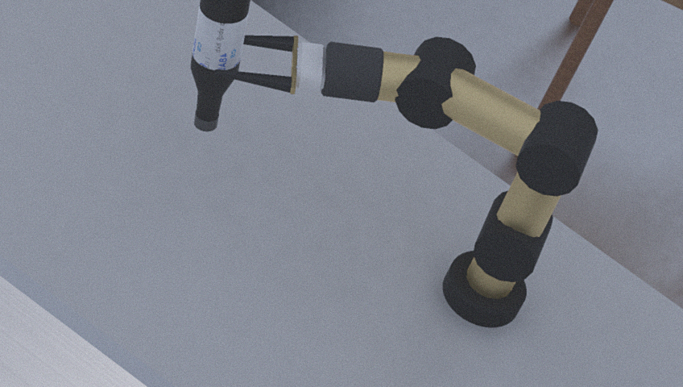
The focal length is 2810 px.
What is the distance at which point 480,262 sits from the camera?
11.400 ft

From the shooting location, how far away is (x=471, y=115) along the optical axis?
134.33 inches

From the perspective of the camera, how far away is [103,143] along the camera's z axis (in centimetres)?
355.0

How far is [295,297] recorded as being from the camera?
3.48m

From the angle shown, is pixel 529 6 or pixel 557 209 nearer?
pixel 557 209

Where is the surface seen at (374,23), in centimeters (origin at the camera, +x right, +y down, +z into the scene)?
(5.7, -28.8, 477.7)

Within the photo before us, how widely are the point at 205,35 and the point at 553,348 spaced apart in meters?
0.60

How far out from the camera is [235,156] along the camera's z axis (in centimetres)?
360.5

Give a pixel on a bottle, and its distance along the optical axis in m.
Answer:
(216,54), 3.414 m

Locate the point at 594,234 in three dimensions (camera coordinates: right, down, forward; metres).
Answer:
(0.414, 0.067, 4.603)

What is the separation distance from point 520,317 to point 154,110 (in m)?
0.54

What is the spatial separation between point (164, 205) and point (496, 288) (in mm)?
428

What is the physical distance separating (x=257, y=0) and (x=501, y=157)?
1.610 ft

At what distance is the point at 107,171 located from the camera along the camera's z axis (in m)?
3.52

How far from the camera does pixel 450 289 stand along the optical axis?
11.594 feet

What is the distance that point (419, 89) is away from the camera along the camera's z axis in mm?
3436

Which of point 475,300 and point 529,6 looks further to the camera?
point 529,6
